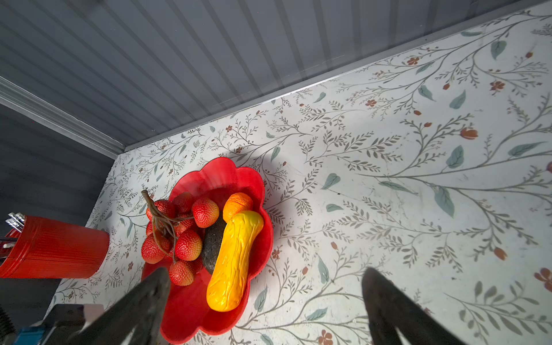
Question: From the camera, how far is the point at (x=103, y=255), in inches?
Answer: 18.5

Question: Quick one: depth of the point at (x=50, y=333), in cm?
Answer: 19.1

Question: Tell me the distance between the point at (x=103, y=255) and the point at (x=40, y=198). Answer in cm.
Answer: 27.9

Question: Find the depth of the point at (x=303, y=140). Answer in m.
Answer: 0.350

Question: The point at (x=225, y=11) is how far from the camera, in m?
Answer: 0.340

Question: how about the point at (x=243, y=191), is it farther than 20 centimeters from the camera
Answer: Yes

